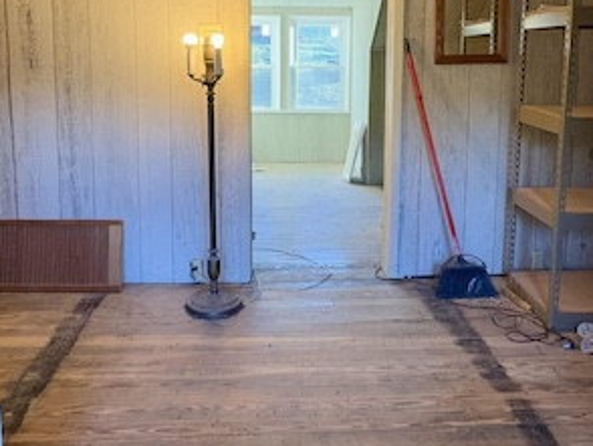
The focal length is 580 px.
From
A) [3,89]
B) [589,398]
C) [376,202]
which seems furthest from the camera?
[376,202]

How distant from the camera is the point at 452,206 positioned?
10.8ft

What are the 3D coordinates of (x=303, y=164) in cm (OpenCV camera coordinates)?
(10, -79, 748)

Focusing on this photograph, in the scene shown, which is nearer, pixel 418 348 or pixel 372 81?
pixel 418 348

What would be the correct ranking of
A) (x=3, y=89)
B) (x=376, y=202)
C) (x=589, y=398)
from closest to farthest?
(x=589, y=398), (x=3, y=89), (x=376, y=202)

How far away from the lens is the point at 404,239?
335cm

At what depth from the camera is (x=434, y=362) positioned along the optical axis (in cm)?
253

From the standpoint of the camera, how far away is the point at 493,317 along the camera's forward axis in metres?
2.93

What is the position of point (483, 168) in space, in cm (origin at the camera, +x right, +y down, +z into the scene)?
(106, -32, 326)

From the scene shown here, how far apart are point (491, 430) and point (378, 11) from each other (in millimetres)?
5001

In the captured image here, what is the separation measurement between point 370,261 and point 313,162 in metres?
3.96

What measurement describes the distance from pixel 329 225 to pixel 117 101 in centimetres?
209

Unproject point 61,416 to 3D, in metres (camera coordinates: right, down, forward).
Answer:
(-0.82, 0.65, 2.17)

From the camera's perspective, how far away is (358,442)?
2.04 m

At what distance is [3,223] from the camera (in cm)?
322

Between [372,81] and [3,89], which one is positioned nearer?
[3,89]

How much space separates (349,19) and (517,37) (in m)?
4.37

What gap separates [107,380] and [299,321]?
2.99ft

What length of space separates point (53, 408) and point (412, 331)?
1526 millimetres

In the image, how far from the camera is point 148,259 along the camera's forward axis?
3.32 metres

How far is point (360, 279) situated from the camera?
3.42 metres

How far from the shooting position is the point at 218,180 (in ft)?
10.4

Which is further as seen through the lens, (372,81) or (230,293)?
(372,81)
